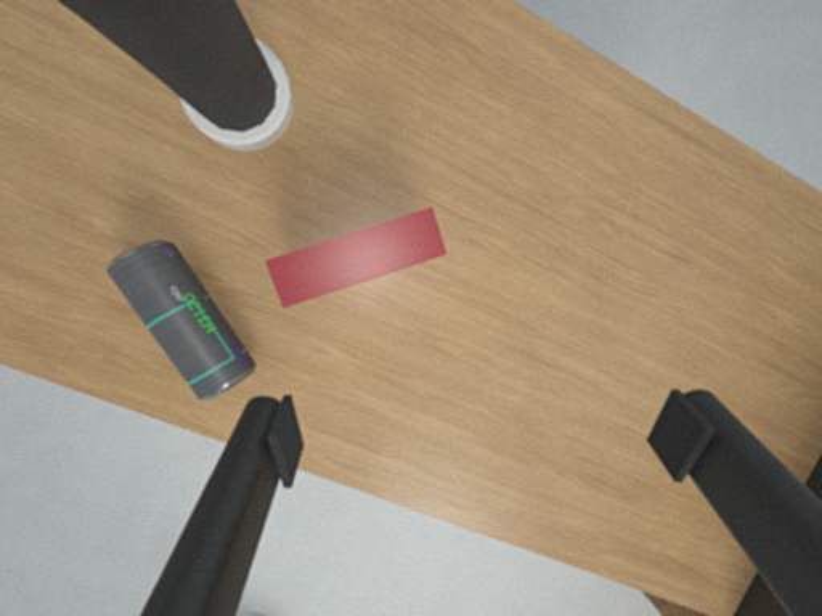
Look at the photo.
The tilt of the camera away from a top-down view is 9 deg.
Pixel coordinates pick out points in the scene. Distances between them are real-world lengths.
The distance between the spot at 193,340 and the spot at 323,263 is 12.9 cm.
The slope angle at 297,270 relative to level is 0 deg.
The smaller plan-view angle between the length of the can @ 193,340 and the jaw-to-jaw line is 61 deg.
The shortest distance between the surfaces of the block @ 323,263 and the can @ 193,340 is 6.4 cm.
